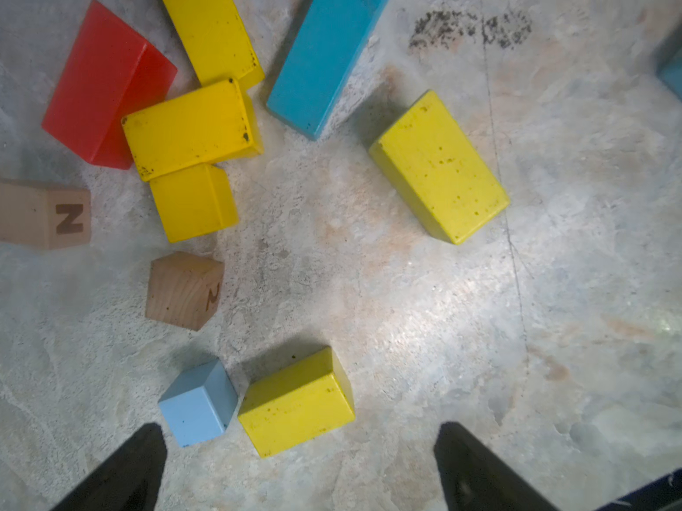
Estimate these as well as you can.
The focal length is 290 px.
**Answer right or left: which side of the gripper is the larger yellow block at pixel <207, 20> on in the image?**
Left.

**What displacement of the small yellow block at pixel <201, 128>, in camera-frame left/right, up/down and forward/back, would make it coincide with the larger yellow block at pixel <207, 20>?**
Right by 0.001 m, up by 0.048 m and forward by 0.004 m.

